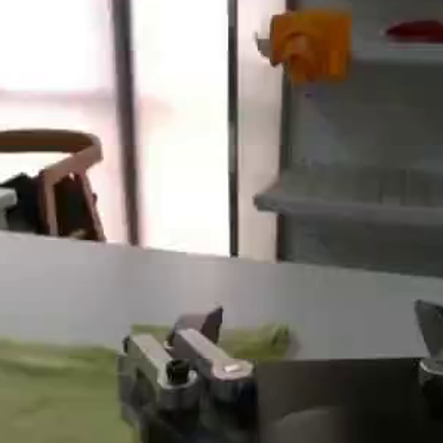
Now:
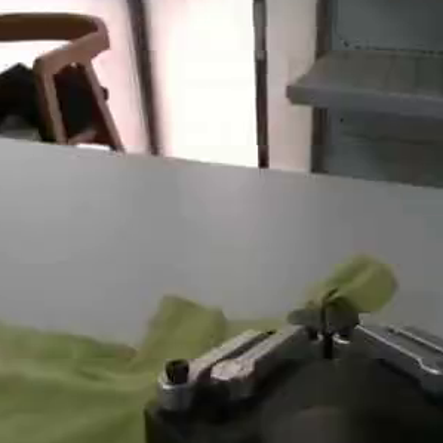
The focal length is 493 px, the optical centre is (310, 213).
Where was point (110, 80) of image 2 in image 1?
[100, 187]
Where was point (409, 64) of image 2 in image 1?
[355, 178]
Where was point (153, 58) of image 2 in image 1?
[138, 168]
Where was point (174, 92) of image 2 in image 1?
[155, 198]
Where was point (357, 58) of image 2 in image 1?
[313, 173]
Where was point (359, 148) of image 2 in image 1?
[317, 247]
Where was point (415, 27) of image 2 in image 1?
[360, 148]
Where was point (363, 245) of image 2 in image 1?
[297, 304]
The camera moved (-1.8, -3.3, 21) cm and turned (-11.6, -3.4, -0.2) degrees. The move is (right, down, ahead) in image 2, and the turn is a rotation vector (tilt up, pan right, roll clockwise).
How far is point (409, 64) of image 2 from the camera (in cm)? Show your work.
In image 1: (355, 178)
Lens distortion: small
Corrected for the turn = (355, 178) rotated by (11.6, 3.4, 0.2) degrees = (387, 74)
Disparity in x = 387 - 409 = -22 px
Pixels from centre = 387 - 310 = 77 px
Depth = (focal length × move right - pixels from centre × move ahead) / disparity = (493 × (-1.8) - 77 × 21) / (-22) = (-887.4 - 1617) / (-22) = -2504.4 / (-22) = 113.8 cm
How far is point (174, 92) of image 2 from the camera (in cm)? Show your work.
In image 1: (155, 198)
Lens distortion: small
Corrected for the turn = (155, 198) rotated by (11.6, 3.4, 0.2) degrees = (183, 97)
Disparity in x = 183 - 174 = 9 px, too small to triangulate
Depth ≈ 173.1 cm
